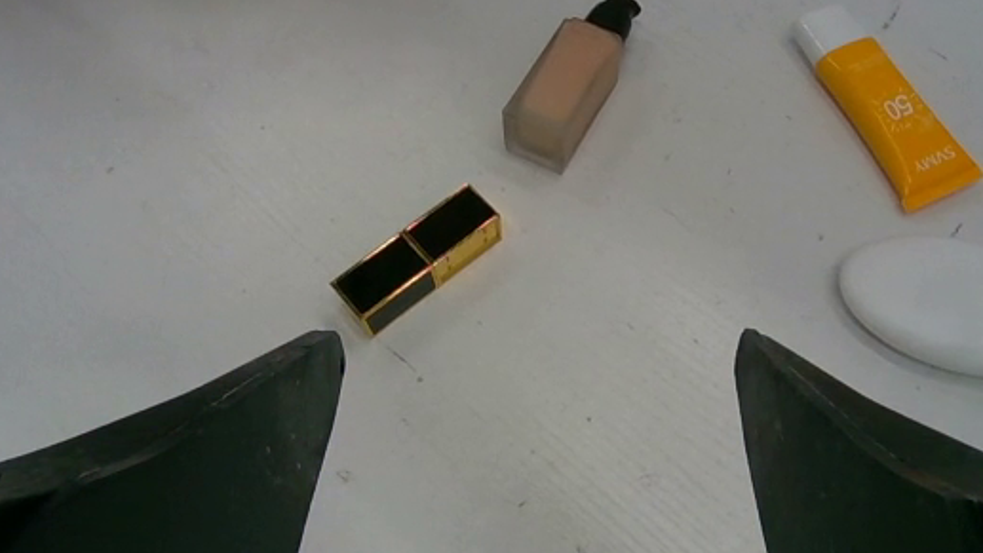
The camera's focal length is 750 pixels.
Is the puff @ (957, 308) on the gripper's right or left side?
right

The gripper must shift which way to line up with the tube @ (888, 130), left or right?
right

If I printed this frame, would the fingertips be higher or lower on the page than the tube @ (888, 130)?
lower

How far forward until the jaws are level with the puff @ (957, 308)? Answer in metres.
about 0.103 metres

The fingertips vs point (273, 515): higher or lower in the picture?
higher

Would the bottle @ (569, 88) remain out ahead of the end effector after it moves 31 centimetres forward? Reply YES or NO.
NO

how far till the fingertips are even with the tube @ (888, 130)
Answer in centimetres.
about 19.7 centimetres

